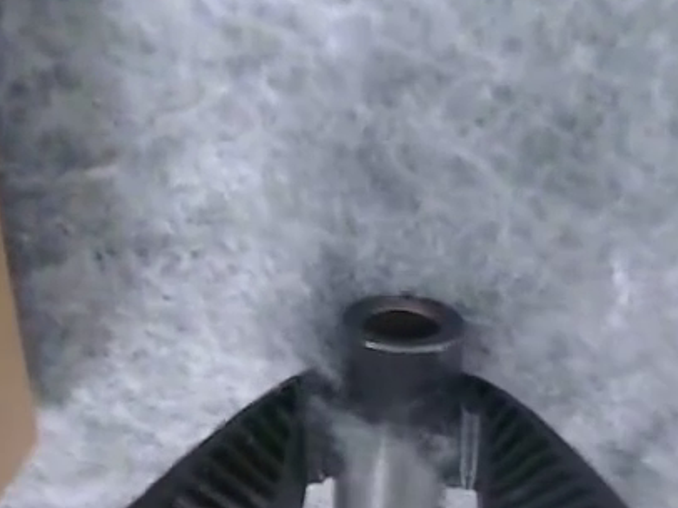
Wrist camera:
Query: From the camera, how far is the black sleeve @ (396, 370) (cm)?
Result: 10.1 centimeters
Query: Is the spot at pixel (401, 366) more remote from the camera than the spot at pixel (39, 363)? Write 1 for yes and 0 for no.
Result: 0
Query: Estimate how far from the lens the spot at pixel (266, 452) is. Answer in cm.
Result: 10.3 centimeters
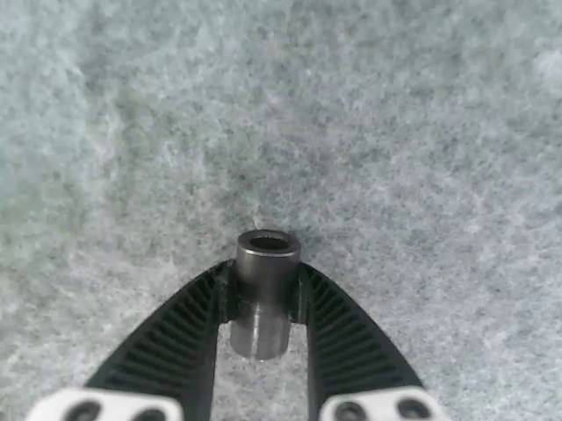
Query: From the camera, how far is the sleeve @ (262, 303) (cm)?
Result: 10.9 centimeters
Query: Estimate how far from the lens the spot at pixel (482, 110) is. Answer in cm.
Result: 10.6 centimeters
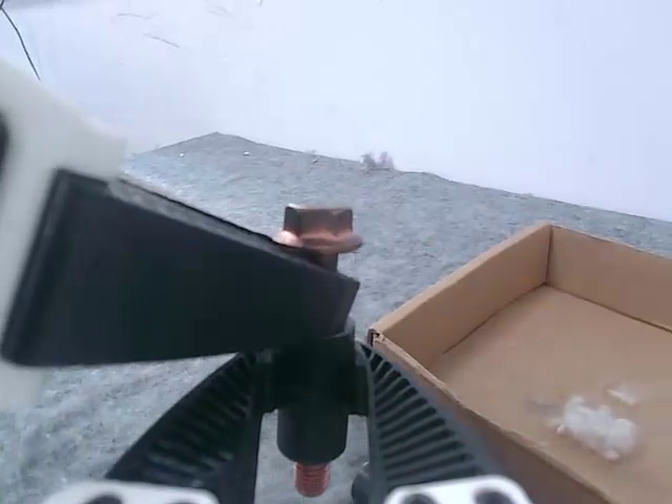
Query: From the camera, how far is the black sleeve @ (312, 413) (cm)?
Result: 11.4 centimeters
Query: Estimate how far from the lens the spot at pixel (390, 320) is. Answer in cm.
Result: 19.2 centimeters
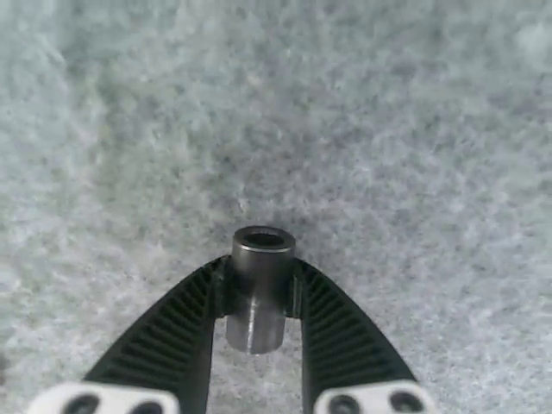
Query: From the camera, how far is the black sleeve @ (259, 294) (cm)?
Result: 10.9 centimeters
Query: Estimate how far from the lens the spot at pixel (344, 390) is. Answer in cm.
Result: 7.8 centimeters
